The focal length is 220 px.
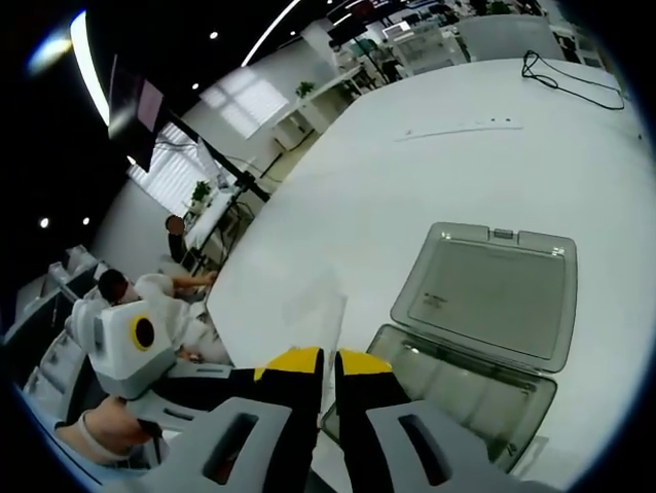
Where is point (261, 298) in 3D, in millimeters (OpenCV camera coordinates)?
(-130, 102, 403)

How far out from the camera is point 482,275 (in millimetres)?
155

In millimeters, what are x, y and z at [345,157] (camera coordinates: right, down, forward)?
(47, -233, 538)

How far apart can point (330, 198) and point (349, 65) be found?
3.878 meters

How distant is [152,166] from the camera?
3.144 meters

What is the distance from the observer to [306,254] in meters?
0.388

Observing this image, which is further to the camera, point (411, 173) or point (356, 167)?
point (356, 167)

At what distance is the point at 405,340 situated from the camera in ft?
0.632

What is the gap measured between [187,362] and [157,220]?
15.395ft

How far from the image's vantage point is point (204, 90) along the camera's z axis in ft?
10.767

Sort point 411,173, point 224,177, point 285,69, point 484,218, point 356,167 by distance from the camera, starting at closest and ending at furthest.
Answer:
1. point 484,218
2. point 411,173
3. point 356,167
4. point 224,177
5. point 285,69

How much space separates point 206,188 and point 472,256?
3.401 meters

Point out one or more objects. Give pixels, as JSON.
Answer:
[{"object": "box", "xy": [468, 363]}, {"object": "thin clear divider", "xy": [327, 306]}]

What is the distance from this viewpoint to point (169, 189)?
3.466 meters

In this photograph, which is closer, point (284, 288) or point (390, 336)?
point (390, 336)

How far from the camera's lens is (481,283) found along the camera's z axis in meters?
0.152

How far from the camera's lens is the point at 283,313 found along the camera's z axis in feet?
1.105

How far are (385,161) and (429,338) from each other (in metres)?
0.362
